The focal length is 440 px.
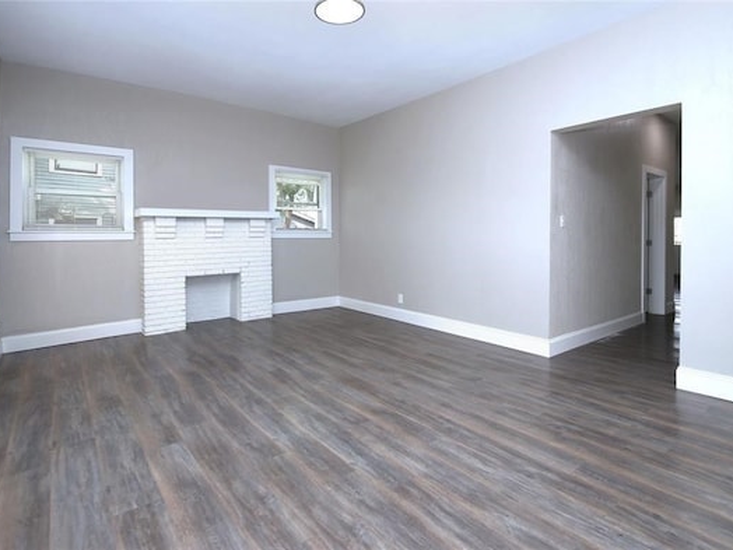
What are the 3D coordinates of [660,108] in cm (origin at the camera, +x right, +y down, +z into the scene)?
(221, -125, 320)

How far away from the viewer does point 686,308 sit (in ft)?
10.2

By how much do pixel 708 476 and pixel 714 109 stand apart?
2.40 meters

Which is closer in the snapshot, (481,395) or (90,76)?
(481,395)

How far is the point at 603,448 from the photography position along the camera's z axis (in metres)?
2.28

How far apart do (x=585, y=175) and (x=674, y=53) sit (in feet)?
4.68

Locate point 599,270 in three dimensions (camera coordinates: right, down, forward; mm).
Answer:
(2549, -46, 4688)

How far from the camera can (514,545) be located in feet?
5.17

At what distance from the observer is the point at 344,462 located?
2.20 meters

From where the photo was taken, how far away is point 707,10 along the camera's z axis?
9.57ft

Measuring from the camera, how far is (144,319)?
503cm

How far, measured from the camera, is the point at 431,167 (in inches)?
206

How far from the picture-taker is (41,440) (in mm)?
2521

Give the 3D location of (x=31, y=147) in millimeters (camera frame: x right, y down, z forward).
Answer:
(-3347, -1275, 4547)

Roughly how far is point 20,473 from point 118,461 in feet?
1.35

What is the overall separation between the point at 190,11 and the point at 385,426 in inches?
131

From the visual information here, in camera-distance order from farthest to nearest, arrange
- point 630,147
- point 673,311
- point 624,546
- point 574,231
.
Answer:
point 673,311 > point 630,147 > point 574,231 > point 624,546

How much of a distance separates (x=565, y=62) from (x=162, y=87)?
171 inches

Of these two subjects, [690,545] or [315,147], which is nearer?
[690,545]

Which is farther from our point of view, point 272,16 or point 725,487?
point 272,16

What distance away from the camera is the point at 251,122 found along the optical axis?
5.98 m

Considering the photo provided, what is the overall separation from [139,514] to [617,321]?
16.3 feet

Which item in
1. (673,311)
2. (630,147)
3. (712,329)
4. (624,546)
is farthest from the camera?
(673,311)
